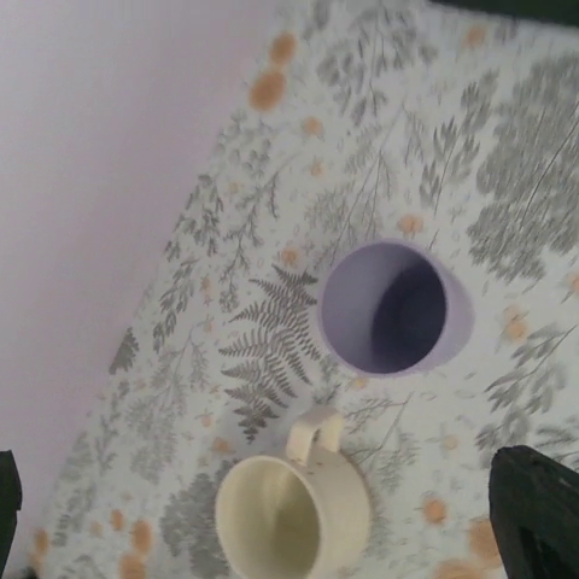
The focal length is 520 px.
(1) After turning this image 90 degrees to the left, is the smooth lavender tumbler in the top or bottom half?
a: bottom b: top
Solution: b
(2) Counting pixel rows from the top of the image, which of the pale yellow mug or the smooth lavender tumbler has the lower row index?
a: the smooth lavender tumbler b: the pale yellow mug
Solution: a
(3) Which arrow key, left or right, moves a cursor on this image from the smooth lavender tumbler toward the pale yellow mug?
a: left b: right
Solution: a
